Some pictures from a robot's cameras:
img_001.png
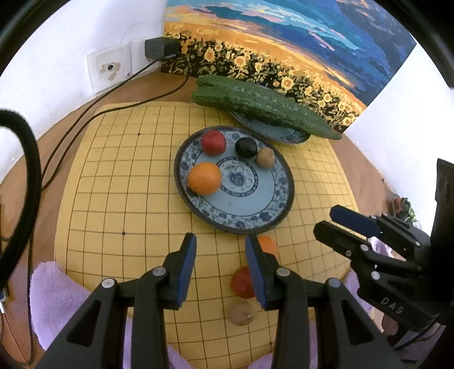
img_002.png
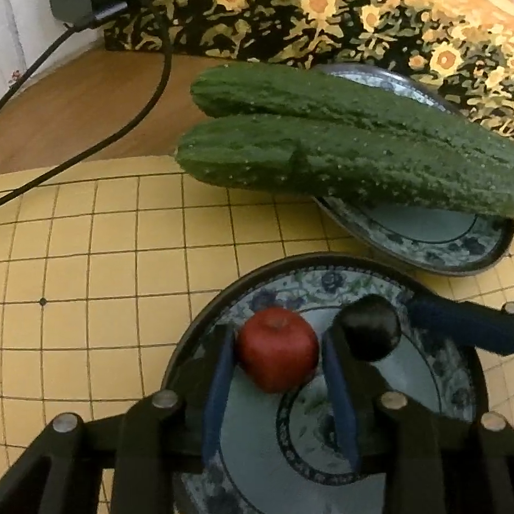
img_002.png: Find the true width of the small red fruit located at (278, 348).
1.1 in
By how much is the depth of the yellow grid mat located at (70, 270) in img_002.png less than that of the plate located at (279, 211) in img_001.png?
2.2 in
